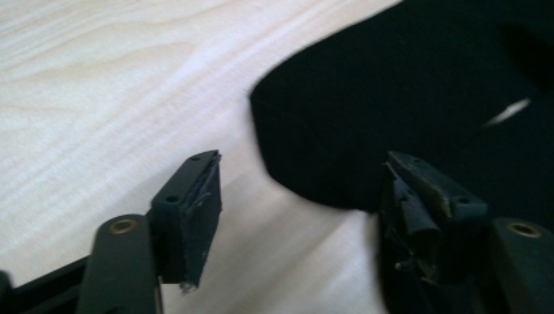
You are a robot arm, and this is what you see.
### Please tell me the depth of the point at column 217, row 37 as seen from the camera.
13.8 cm

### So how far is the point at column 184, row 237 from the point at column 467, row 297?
9.8 cm

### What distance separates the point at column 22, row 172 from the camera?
10.9 cm

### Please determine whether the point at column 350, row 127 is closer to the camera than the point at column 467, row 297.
No

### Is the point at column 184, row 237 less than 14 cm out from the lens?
Yes

